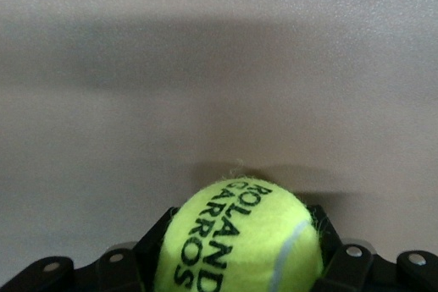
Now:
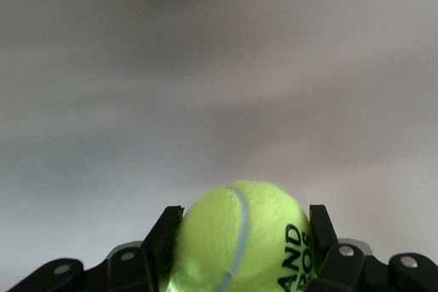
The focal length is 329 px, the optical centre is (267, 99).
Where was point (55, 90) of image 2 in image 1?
out of view
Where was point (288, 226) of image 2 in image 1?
moved
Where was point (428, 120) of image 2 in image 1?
out of view
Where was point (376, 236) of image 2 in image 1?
out of view
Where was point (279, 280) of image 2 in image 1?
moved
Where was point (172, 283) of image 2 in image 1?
moved
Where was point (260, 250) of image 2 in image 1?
moved
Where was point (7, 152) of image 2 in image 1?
out of view
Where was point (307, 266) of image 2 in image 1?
moved
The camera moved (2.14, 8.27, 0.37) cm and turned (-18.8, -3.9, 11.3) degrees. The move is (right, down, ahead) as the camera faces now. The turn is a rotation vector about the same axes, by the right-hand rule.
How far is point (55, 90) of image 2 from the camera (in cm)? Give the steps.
Match in image 1: out of view, so can't triangulate
Depth by eye ≈ 21.4 cm
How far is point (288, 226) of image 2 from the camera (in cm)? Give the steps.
Match in image 1: it moved, so can't triangulate
Depth by eye ≈ 12.6 cm
